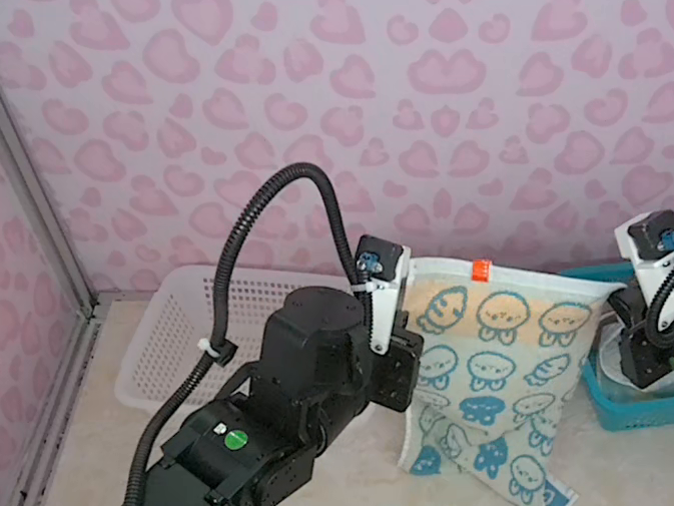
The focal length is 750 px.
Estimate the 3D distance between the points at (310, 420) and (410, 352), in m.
0.115
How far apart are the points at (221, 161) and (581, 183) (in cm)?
52.6
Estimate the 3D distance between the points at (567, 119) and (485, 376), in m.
0.458
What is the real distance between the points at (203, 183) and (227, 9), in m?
0.268
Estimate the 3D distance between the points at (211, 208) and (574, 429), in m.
0.632
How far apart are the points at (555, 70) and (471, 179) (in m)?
0.195
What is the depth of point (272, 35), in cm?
94.5
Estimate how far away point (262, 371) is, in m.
0.527
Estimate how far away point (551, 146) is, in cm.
106.6
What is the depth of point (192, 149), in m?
1.063
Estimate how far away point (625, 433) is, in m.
1.046
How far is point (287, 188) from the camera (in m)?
0.470
